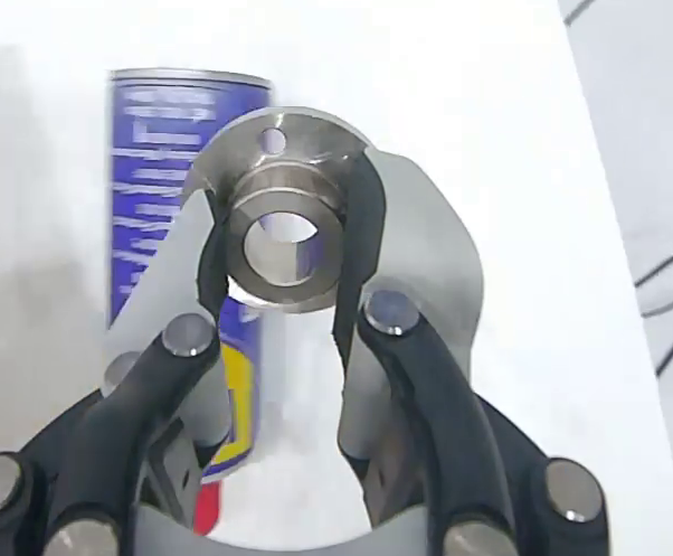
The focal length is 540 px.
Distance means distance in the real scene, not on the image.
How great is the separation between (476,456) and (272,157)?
0.256 feet

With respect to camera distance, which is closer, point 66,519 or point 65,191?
point 66,519

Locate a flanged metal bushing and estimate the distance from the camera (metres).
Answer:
[280,251], 0.133 metres

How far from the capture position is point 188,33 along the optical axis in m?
0.24

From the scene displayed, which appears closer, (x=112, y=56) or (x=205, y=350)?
(x=205, y=350)

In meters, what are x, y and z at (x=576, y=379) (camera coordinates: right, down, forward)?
(0.109, 0.046, 0.266)

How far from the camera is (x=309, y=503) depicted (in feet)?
0.97

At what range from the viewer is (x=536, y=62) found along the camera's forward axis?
0.748ft

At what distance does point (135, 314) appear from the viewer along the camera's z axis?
0.306 ft

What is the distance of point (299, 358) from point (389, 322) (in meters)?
0.20

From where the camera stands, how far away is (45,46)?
24.4 cm

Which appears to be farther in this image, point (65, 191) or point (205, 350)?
point (65, 191)

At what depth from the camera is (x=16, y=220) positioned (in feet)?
0.89

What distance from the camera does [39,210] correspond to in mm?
268

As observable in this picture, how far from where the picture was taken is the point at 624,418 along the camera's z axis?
0.27m

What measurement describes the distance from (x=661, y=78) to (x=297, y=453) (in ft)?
2.38

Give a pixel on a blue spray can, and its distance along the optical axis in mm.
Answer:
(164, 162), 189 mm

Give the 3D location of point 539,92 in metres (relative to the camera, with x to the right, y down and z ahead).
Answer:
(0.090, -0.080, 0.232)

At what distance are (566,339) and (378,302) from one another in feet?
0.66
